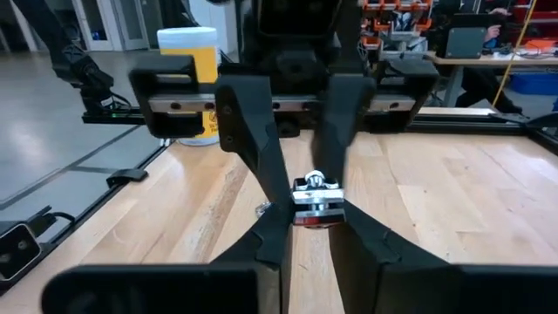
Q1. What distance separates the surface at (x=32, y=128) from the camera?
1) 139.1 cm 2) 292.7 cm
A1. 2

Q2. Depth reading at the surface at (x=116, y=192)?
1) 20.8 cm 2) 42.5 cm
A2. 2

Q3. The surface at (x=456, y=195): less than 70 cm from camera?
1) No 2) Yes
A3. 2

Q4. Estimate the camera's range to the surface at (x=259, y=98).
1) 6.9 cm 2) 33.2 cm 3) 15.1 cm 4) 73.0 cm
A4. 3

